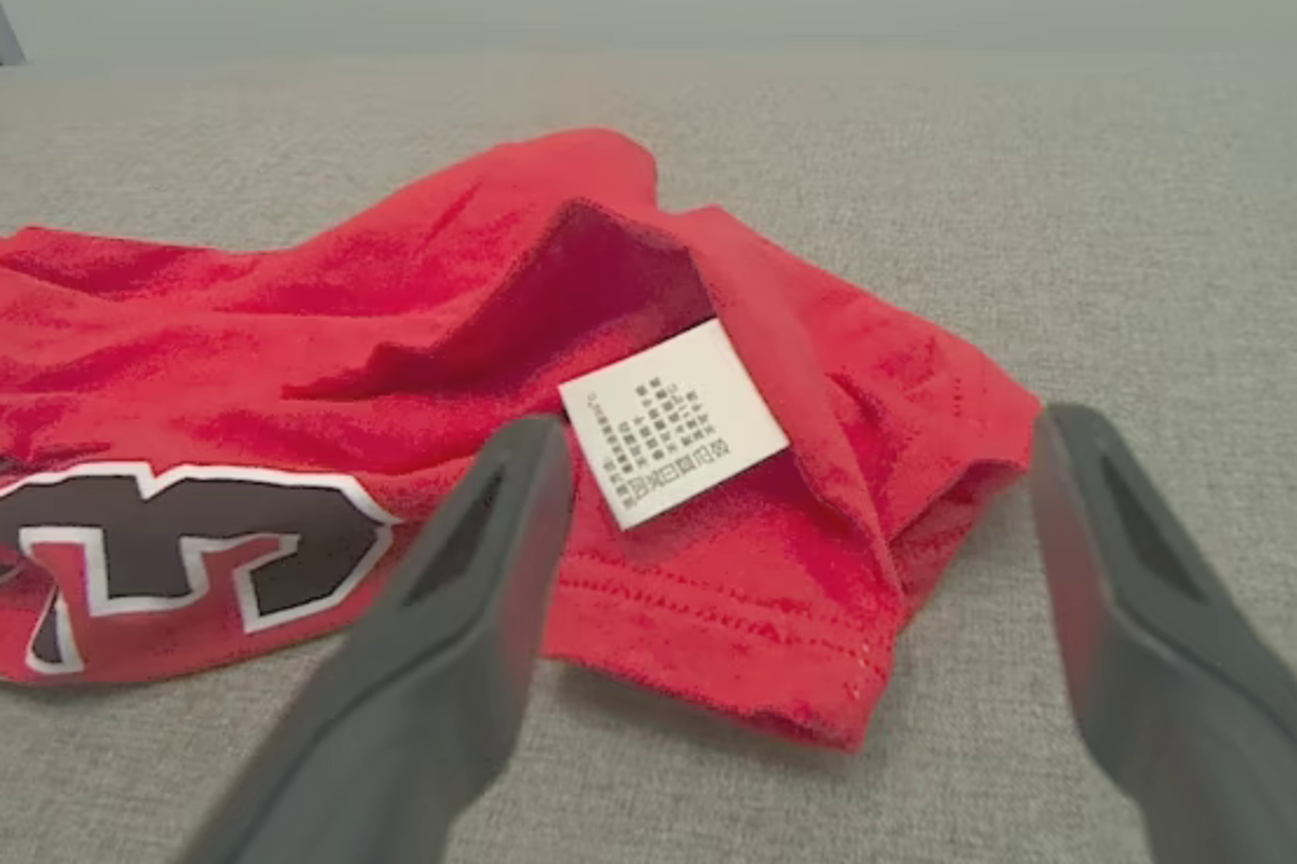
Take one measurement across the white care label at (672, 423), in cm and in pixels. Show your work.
Physical size ≈ 2.5 cm
Edge pixels: (638, 354), (706, 490)
Size in pixels = √((706 - 638)² + (490 - 354)²) = 152 px
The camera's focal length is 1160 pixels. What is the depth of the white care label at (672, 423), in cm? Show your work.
Distance from the camera = focal length × physical size / size in pixels = 1160 × 2.5 / 152 = 19.1 cm
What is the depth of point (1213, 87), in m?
0.393
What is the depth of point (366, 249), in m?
0.281
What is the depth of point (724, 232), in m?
0.217
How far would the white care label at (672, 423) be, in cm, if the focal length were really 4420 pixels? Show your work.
Distance from the camera = focal length × physical size / size in pixels = 4420 × 2.5 / 152 = 72.7 cm
